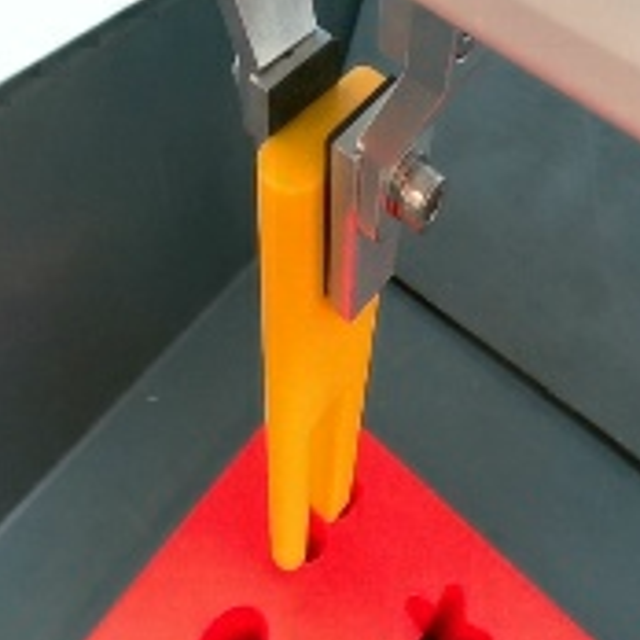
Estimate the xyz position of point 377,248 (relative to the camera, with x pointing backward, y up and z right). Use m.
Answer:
(-0.141, 0.013, 0.014)

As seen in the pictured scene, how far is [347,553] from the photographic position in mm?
263

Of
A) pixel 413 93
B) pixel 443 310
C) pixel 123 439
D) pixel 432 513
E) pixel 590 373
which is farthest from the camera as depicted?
pixel 443 310

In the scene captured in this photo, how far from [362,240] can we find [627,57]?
0.074 m

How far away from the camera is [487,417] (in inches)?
14.54

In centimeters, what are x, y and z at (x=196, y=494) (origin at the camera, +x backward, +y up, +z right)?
(-32.5, -7.6, -7.1)

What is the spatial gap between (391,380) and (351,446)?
166 millimetres

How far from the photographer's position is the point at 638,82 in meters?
0.067

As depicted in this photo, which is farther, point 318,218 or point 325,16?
point 325,16

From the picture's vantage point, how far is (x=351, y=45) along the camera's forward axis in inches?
17.21

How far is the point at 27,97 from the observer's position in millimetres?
269

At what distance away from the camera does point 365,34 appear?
1.407ft

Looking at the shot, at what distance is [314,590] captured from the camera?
0.828 ft

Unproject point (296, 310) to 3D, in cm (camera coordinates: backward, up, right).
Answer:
(-14.8, 0.2, -0.6)

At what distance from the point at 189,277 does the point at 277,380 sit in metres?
0.227

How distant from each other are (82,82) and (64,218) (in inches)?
2.07

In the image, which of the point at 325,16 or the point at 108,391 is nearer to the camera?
the point at 108,391

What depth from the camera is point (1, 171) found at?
0.267m

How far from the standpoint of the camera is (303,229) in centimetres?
13.1

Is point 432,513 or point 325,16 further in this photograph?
point 325,16

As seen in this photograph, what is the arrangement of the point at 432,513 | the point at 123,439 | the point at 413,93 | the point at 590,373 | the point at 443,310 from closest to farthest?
the point at 413,93
the point at 432,513
the point at 123,439
the point at 590,373
the point at 443,310

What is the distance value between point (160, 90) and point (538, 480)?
28.1 centimetres

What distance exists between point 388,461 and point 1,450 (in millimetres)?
205
